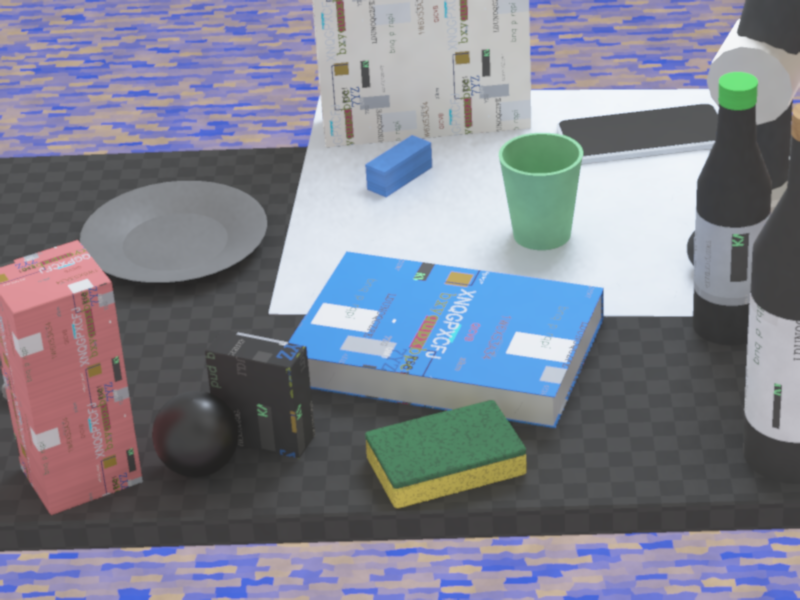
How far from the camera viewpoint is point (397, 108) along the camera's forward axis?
2062 mm

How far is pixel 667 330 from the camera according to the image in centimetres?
180.3

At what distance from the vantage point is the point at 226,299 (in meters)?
1.88

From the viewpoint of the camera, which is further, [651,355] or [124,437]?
[651,355]

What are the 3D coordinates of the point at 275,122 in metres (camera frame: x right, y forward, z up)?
(-0.213, 3.692, 0.304)

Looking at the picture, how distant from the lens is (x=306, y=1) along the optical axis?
4065 millimetres

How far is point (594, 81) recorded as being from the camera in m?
3.75

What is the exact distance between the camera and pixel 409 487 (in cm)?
162.3

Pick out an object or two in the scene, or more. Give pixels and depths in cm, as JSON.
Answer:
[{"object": "book", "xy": [450, 336], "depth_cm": 175.7}, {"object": "sponge", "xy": [445, 453], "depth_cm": 164.3}]

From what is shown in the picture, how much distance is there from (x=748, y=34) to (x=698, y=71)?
1953 millimetres

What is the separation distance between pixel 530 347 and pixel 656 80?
2.08m

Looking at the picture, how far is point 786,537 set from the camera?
274.5cm

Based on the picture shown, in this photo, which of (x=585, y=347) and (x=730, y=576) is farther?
(x=730, y=576)

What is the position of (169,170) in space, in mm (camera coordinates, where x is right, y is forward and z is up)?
(-220, 2061, 124)

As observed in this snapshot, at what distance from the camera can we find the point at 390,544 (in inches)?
109.22

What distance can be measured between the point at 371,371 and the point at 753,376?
313 mm

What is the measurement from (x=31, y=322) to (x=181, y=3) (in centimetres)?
260.4
